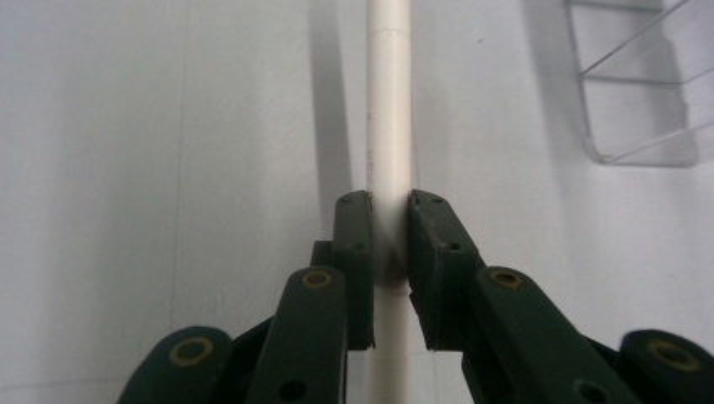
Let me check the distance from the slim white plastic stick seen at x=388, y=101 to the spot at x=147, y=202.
About 9.6 cm.
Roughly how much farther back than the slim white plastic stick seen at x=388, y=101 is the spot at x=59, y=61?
The spot at x=59, y=61 is farther by 4.6 cm.
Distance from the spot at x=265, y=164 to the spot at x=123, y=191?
That's roughly 5.1 cm.
